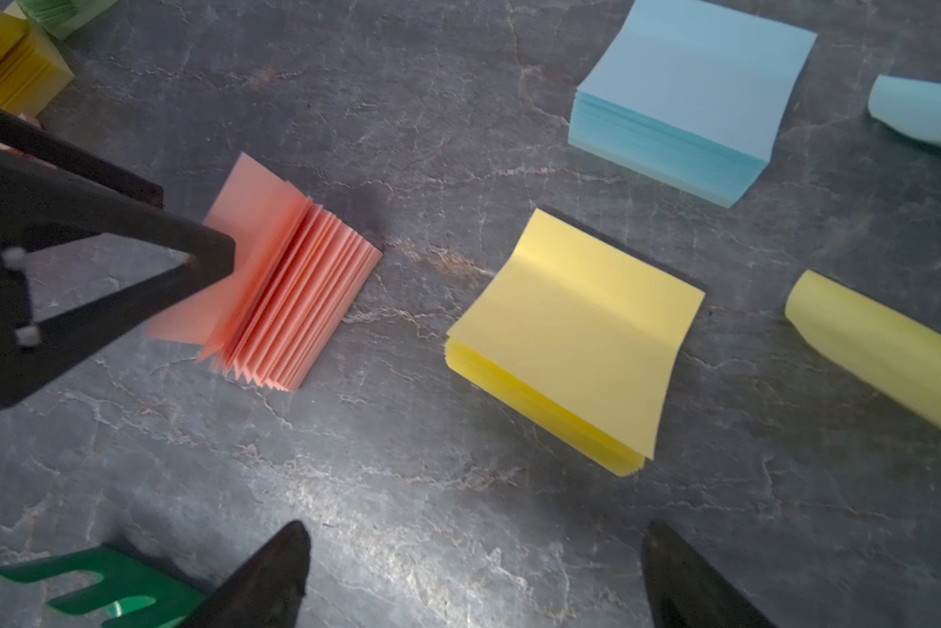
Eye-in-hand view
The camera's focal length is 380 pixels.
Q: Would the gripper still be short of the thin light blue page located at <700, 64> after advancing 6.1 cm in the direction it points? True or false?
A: True.
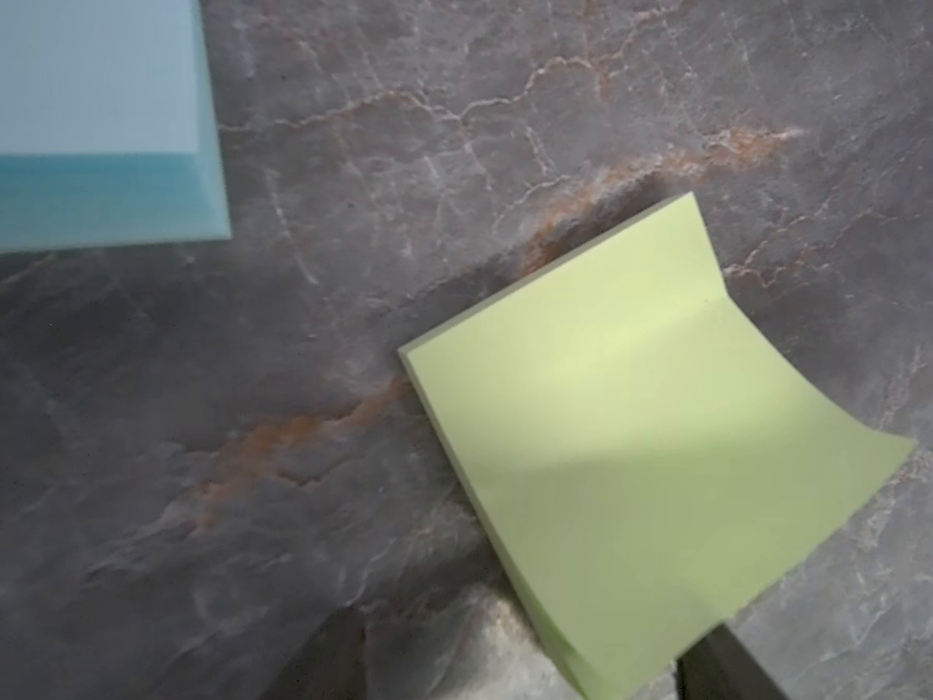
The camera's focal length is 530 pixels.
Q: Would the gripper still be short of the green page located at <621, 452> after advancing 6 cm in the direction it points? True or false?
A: False.
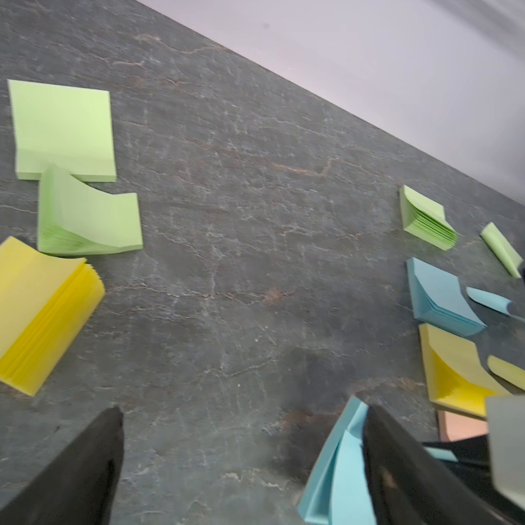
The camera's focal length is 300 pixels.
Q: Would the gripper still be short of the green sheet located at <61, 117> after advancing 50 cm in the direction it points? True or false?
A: False.
